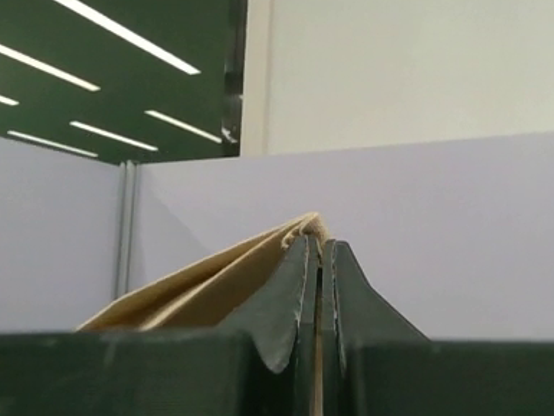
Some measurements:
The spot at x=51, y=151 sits 1.15 m from the camera.
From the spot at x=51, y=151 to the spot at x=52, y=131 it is 1.15 m.
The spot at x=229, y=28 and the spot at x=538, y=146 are 1.09 m apart.
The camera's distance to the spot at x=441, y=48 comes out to 1.11 m.
